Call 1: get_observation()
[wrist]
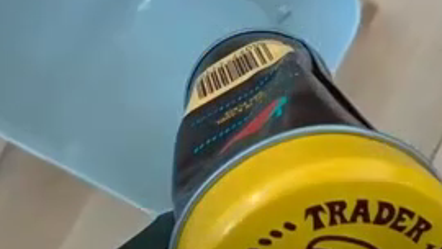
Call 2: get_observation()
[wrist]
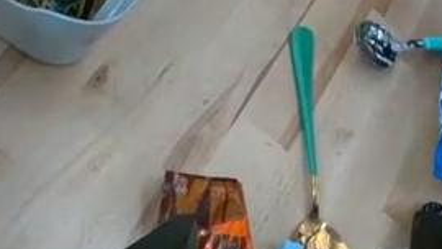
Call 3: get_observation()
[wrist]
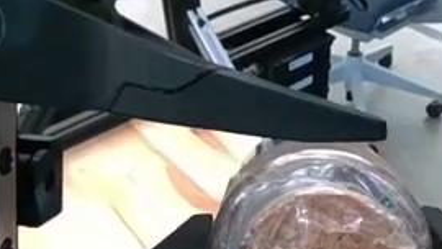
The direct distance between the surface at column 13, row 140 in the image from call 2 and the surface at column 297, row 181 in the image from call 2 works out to 7 inches.
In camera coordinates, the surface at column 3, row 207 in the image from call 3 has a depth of 5 inches.
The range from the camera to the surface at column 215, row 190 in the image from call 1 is 3 inches.
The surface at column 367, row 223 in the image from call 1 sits 3 inches from the camera.
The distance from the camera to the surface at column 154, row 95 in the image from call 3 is 4 inches.
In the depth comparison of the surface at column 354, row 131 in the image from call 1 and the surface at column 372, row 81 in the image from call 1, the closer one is the surface at column 354, row 131 in the image from call 1.
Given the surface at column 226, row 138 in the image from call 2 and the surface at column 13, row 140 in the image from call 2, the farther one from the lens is the surface at column 226, row 138 in the image from call 2.
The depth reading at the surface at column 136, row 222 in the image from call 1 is 12 inches.
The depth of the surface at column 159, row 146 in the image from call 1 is 12 inches.
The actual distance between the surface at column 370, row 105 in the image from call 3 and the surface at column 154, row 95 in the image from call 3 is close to 79 inches.
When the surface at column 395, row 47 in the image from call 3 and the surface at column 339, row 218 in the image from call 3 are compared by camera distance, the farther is the surface at column 395, row 47 in the image from call 3.
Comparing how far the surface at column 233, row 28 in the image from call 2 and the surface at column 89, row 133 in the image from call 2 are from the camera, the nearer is the surface at column 89, row 133 in the image from call 2.
